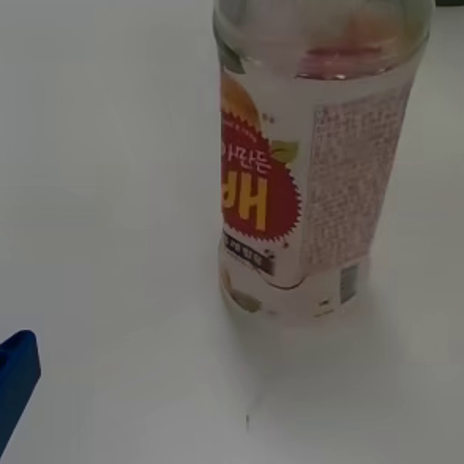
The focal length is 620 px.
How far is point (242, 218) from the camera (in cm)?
22.9
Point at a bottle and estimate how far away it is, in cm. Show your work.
Location: (322, 24)
Edge pixels: (214, 10), (418, 61)
Apparent span = √((418 − 214)² + (61 − 10)²) = 210 px
Actual span ≈ 6.1 cm
Depth = focal length × actual span ÷ apparent span = 620 × 6.1 ÷ 210 = 18.0 cm
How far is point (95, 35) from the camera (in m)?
0.423
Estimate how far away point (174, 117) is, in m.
0.366
